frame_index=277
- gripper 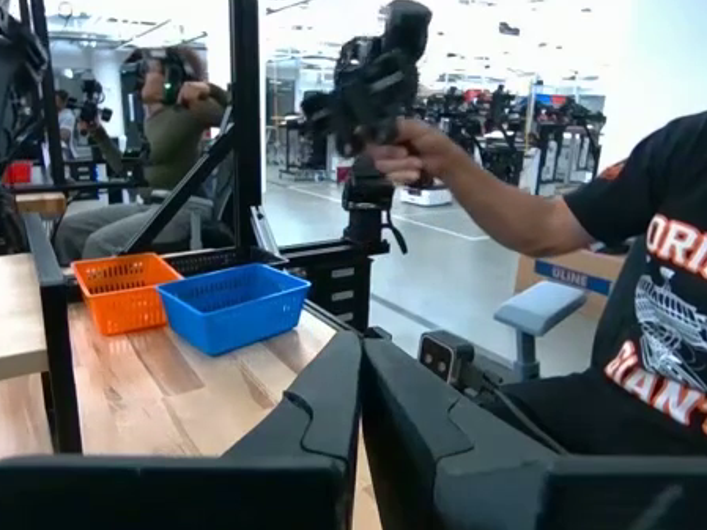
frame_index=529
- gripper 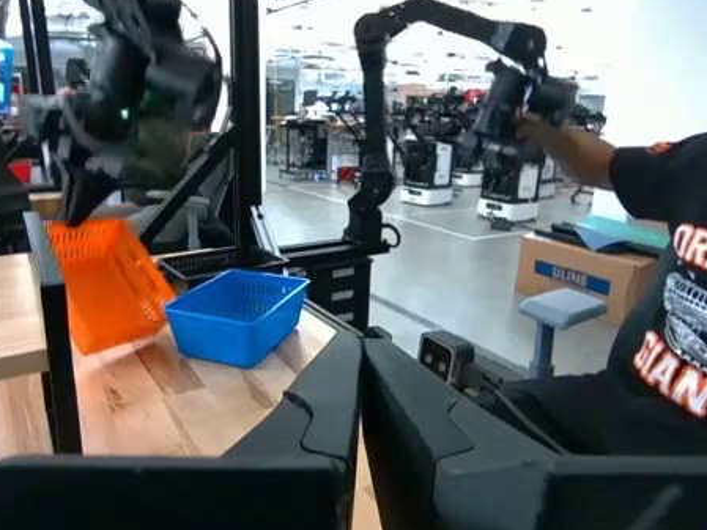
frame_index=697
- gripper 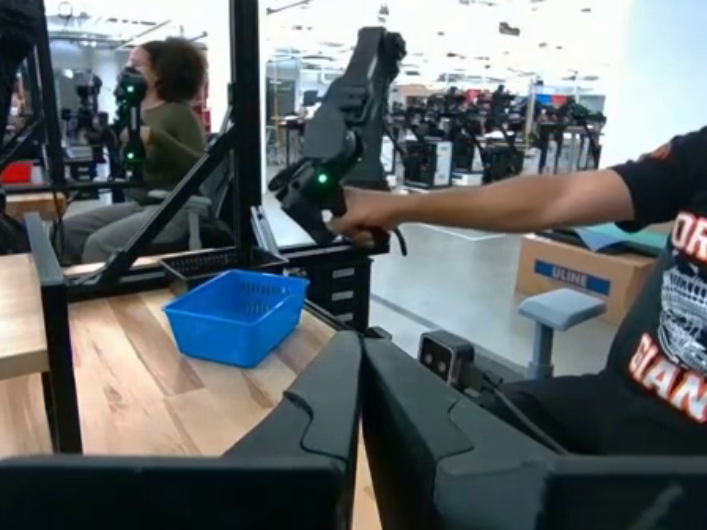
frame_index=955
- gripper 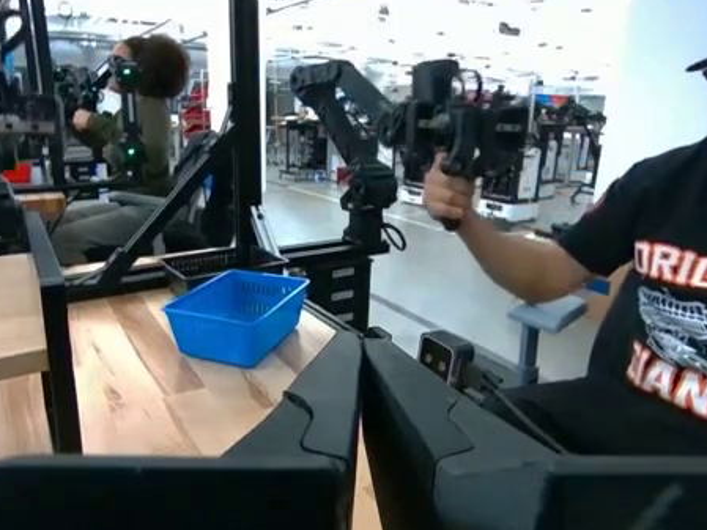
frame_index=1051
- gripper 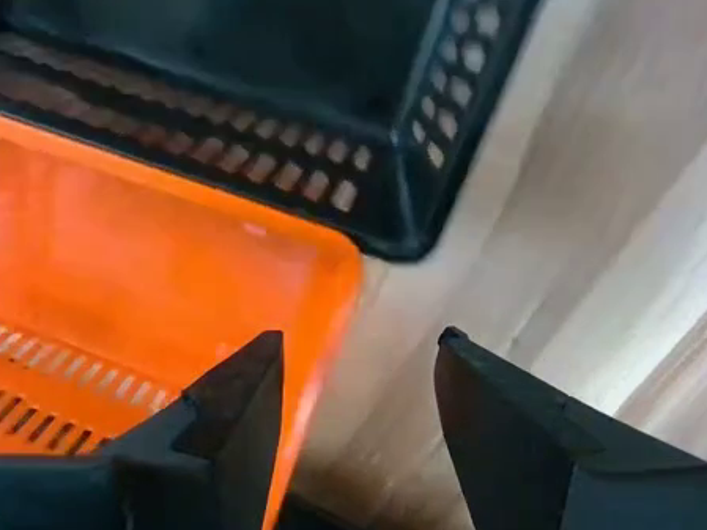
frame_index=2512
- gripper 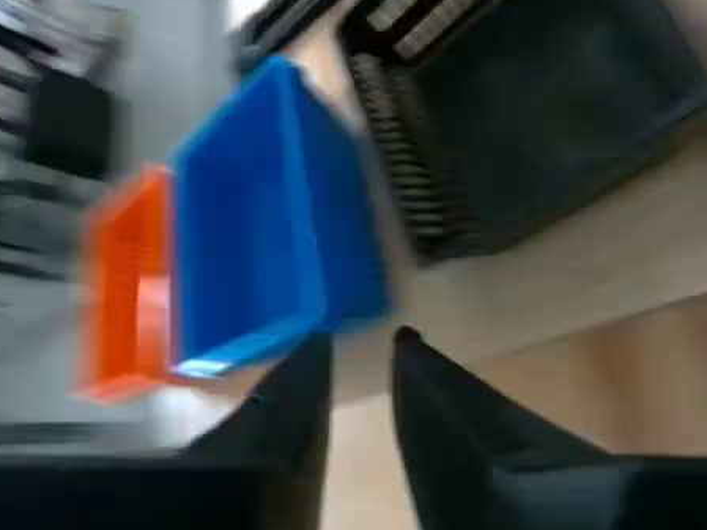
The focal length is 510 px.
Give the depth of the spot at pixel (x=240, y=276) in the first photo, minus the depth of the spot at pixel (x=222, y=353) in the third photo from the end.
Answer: 12.3 cm
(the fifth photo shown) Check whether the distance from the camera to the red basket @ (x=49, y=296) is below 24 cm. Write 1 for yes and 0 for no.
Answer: 1
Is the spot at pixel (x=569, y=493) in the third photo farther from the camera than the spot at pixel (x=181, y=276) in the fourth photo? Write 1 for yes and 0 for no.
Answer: 0
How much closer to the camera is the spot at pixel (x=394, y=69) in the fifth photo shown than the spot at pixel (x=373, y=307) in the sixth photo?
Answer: 12.4 cm
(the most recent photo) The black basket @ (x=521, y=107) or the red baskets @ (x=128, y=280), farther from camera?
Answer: the red baskets
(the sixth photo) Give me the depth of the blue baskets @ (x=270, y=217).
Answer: 33.7 cm
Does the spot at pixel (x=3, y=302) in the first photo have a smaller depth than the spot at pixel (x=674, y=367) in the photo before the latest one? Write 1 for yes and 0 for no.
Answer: 0
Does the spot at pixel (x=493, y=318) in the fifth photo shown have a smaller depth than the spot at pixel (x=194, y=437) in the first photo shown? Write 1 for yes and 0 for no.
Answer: 1
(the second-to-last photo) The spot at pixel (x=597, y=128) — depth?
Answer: 13.9 cm
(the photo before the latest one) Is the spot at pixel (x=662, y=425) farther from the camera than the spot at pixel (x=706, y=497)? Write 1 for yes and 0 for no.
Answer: 1
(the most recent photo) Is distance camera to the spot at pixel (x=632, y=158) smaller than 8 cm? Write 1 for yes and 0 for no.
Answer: 0
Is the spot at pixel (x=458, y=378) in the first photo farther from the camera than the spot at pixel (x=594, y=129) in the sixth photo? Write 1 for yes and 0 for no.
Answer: 1
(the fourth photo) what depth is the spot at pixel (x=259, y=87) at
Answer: 74.8 cm
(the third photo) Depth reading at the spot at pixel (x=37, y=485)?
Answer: 3.1 cm
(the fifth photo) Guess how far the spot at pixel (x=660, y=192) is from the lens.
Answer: 14.4 cm
